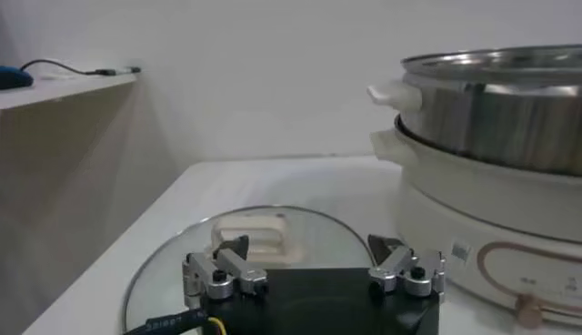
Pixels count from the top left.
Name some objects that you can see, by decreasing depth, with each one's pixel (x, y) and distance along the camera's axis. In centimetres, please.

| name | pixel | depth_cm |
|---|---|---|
| glass pot lid | [559, 65] | 38.2 |
| glass pot lid | [280, 237] | 32.3 |
| white electric cooker | [487, 144] | 23.7 |
| stainless steel steamer pot | [518, 107] | 21.4 |

